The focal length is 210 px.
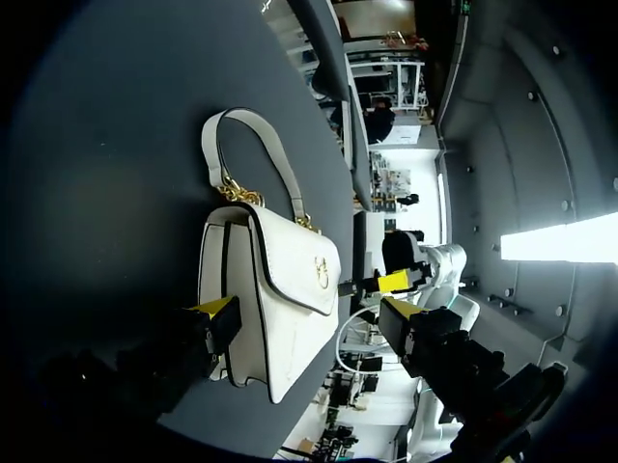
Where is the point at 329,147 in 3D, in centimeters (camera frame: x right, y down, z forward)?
(5.5, -21.7, 50.7)

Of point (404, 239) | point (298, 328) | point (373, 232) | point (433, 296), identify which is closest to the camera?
point (298, 328)

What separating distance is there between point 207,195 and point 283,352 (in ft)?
0.418

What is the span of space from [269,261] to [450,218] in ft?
18.205

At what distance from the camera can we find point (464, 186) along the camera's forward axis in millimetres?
3762

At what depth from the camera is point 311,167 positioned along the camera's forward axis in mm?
371

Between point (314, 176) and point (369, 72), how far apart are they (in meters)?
3.012

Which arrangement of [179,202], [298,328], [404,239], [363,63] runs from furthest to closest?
[363,63] → [404,239] → [298,328] → [179,202]

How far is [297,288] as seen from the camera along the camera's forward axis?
5.79 inches

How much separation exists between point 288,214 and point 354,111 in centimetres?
134.9

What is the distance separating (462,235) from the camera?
4.003 meters

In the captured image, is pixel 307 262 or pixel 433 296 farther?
pixel 433 296

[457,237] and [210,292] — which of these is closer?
[210,292]

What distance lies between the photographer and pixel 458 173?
3.923 metres

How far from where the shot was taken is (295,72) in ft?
0.980

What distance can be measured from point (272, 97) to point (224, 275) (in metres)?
0.231

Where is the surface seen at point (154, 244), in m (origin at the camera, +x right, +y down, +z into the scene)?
(-0.094, 0.009, 0.099)

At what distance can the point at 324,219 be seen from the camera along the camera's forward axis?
1.474ft

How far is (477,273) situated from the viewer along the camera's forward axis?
11.342 ft

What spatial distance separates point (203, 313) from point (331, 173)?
0.496 m

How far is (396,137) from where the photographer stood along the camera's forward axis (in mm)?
4201

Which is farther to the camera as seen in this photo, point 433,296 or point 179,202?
point 433,296

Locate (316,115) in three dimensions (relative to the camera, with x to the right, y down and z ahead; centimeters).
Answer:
(1.7, -25.5, 40.5)
